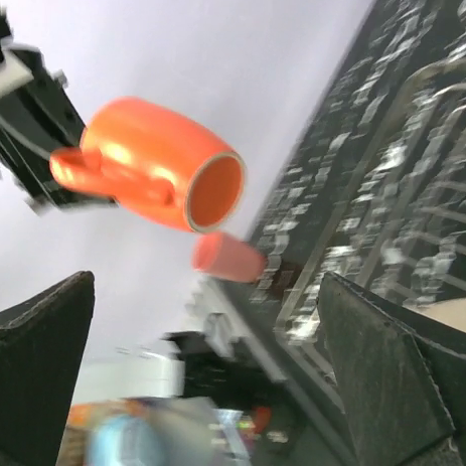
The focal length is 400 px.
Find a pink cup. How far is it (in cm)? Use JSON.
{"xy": [221, 257], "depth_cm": 62.8}
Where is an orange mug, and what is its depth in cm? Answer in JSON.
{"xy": [146, 156], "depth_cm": 24.6}
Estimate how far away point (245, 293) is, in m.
0.701
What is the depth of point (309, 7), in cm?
69.7
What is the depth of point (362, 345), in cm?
10.6
